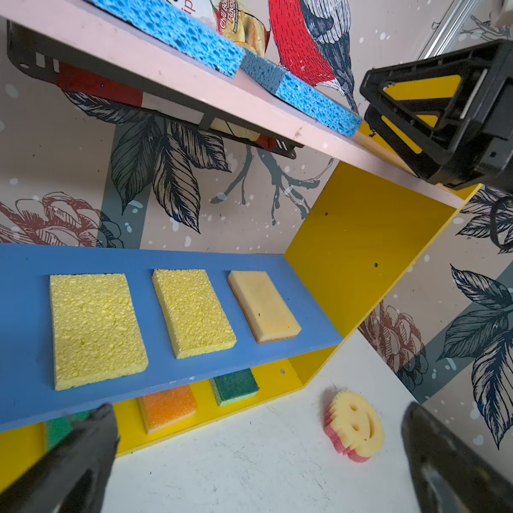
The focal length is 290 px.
**Question:** To push the pale sponge at pixel (98, 339) away from the green sponge at pixel (235, 387), should I put my hand on the left or right side of the pale sponge at pixel (98, 339), as seen from the camera?
A) left
B) right
**Answer:** B) right

**Question:** If a cursor that belongs on the pale sponge at pixel (98, 339) sat on the green sponge at pixel (235, 387) instead, which way would it be off, left or right?
A) left
B) right
**Answer:** B) right

**Question:** Which side should I shove the light blue sponge at pixel (161, 20) from, left or right, so it slides out of the frame across the more distant side edge?
A) left
B) right
**Answer:** A) left

**Question:** First claim: the pale sponge at pixel (98, 339) is nearer the camera than the light blue sponge at pixel (161, 20). Second claim: the light blue sponge at pixel (161, 20) is nearer the camera than the pale sponge at pixel (98, 339). Which is false, the first claim or the second claim?
A) the second claim
B) the first claim
**Answer:** B) the first claim

